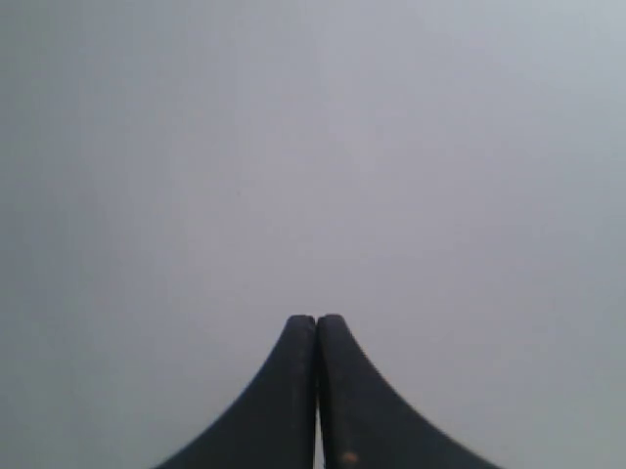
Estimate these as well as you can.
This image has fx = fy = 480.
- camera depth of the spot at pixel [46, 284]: 76.2 centimetres
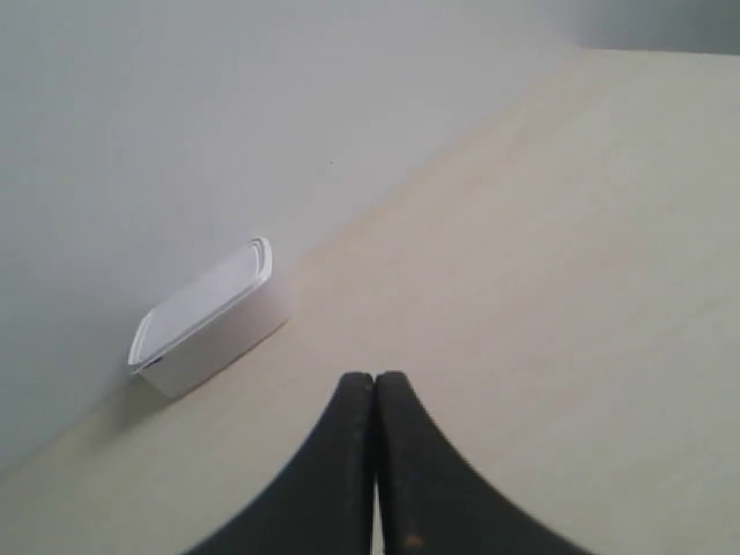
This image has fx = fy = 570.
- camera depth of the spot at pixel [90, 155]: 61.1 centimetres
